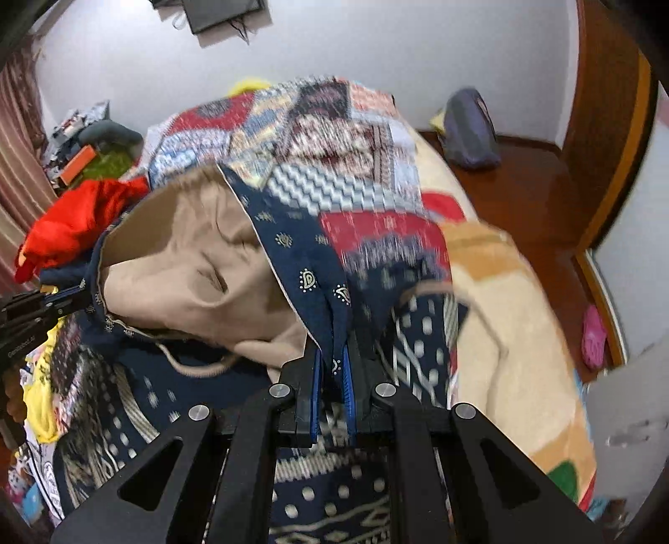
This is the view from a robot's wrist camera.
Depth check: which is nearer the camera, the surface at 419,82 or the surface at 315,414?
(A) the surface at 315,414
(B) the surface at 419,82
A
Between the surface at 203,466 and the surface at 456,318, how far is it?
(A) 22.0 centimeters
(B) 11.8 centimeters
A
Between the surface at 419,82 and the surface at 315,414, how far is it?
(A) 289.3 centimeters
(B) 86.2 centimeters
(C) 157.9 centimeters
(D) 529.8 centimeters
C
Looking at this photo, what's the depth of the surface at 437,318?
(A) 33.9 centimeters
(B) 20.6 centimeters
B
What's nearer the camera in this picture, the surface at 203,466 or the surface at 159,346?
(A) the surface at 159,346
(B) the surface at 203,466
B
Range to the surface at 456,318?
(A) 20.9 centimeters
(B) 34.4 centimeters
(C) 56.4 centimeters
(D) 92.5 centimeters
A
